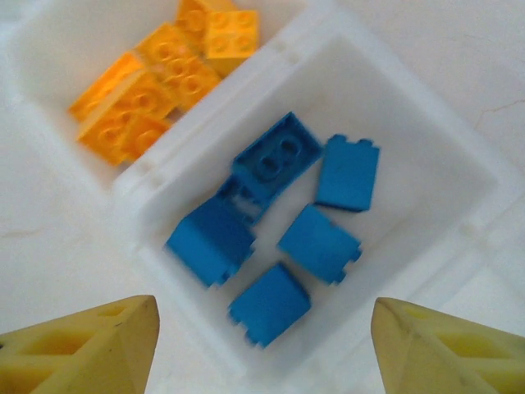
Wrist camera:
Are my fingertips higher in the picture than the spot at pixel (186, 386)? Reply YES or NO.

YES.

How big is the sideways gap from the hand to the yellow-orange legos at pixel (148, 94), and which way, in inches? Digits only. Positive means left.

3

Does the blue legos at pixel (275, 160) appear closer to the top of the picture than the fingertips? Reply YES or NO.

YES.

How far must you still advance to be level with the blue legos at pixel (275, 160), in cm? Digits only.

11

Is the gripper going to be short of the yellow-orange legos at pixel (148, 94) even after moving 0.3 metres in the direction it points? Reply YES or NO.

NO.

